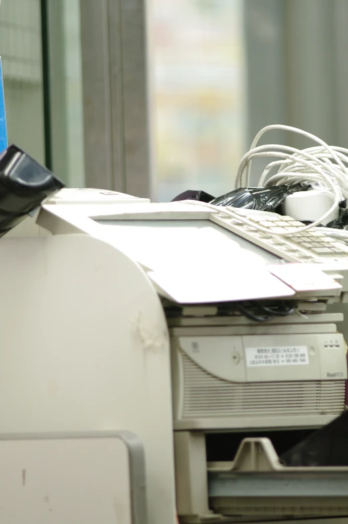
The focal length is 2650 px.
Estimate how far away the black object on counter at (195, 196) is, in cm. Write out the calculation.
Edges: (175, 196), (214, 198)
Actual size ≈ 7.9 cm
Size in pixels = √((214 - 175)² + (198 - 196)²) = 39 px
Distance from the camera = focal length · actual size / size in pixels = 2650 · 7.9 / 39 = 536.8 cm
